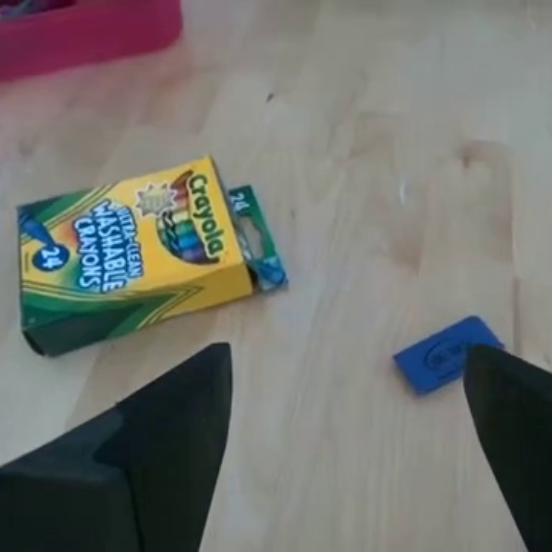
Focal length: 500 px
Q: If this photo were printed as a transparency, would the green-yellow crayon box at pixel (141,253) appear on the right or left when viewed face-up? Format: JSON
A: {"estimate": "left"}
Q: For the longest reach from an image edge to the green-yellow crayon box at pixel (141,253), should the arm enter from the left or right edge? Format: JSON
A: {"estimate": "right"}
